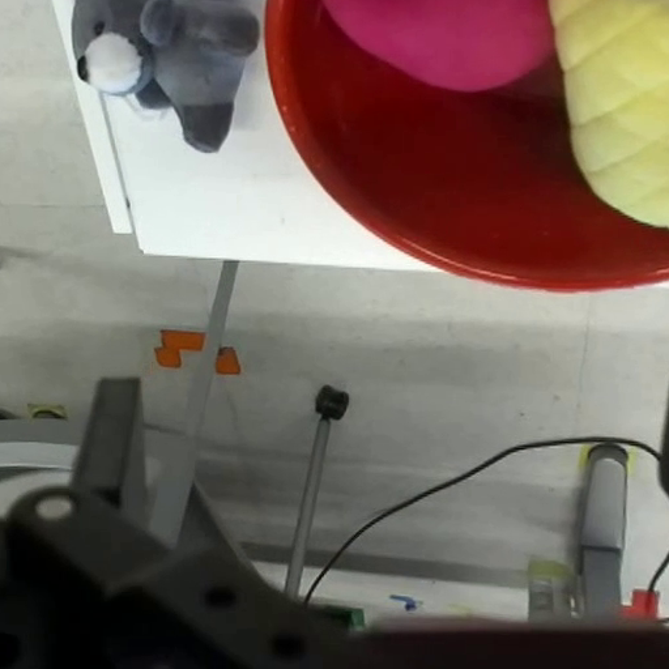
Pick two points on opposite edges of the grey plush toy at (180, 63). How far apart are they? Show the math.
True span ≈ 5.6 cm
Edge pixels: (71, 27), (239, 83)
Span in pixels = √((239 − 71)² + (83 − 27)²) = 177 px
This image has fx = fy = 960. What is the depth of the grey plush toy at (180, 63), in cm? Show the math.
Depth = focal length × true span ÷ span in pixels = 960 × 5.6 ÷ 177 = 30.4 cm
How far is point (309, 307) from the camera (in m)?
1.479
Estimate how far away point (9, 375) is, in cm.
186.3
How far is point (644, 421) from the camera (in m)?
1.477
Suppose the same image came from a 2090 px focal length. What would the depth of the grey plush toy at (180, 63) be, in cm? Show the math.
Depth = focal length × true span ÷ span in pixels = 2090 × 5.6 ÷ 177 = 66.1 cm
